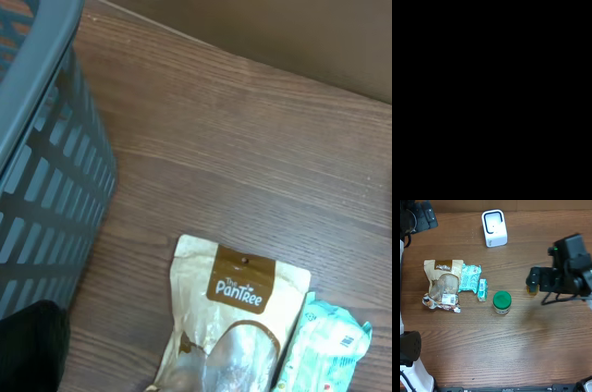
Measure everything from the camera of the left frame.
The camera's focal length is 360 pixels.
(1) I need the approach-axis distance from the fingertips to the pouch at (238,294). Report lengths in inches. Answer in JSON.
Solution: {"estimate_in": 8.5}
